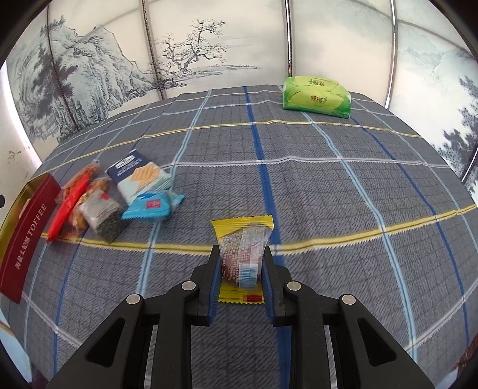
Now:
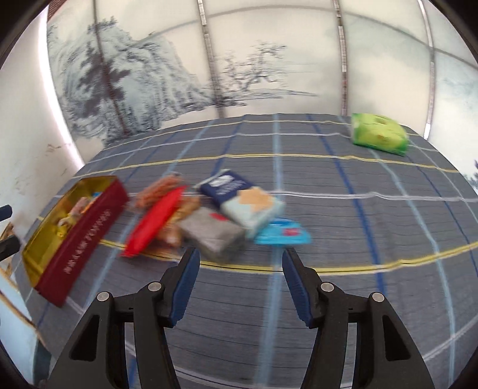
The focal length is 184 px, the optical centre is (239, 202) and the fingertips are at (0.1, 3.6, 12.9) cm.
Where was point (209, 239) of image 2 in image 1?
[93, 218]
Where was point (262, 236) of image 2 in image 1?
[127, 210]
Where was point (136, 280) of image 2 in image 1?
[56, 264]
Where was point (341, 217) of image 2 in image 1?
[236, 186]
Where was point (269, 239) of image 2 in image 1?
[132, 213]
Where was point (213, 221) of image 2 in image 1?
[99, 201]
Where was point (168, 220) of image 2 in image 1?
[75, 205]
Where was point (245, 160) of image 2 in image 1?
[159, 138]
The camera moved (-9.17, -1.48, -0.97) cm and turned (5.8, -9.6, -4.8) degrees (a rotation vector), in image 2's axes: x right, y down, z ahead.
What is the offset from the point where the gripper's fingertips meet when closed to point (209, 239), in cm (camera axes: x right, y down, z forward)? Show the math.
Match in image 1: (93, 218)
Lens distortion: too large to triangulate
Depth ≈ 16.7 cm
Right of the camera = (x - centre x) * depth / focal length = (209 - 239) * 16.7 / 184 = -2.7 cm
Down from the camera = (y - centre y) * depth / focal length = (239 - 202) * 16.7 / 184 = 3.4 cm
Offset = (right, down, depth) - fingertips = (-2.7, 3.4, 16.7) - (0.1, 3.6, 12.9) = (-2.8, -0.2, 3.8) cm
Is that point where the fingertips would close? no
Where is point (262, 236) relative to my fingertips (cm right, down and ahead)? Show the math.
Match in image 1: (127, 210)
Lens distortion: too large to triangulate
Depth ≈ 15.8 cm
Right of the camera = (x - centre x) * depth / focal length = (262 - 239) * 15.8 / 184 = 2.0 cm
Down from the camera = (y - centre y) * depth / focal length = (236 - 202) * 15.8 / 184 = 2.9 cm
Offset = (right, down, depth) - fingertips = (2.0, 2.9, 15.8) - (0.1, 3.6, 12.9) = (1.9, -0.7, 2.9) cm
Is that point where the fingertips would close? no
